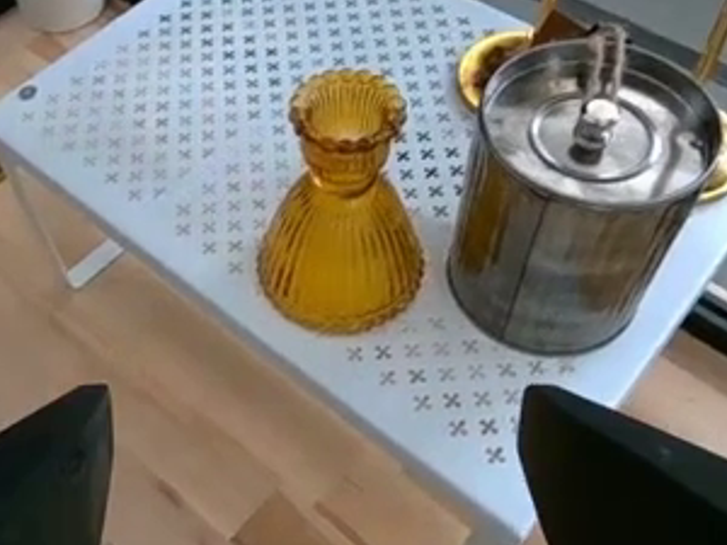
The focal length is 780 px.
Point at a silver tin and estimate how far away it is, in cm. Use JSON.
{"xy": [590, 173], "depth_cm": 24.6}
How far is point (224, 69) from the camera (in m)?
0.407
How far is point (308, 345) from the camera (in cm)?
31.2
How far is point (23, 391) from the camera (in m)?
0.486
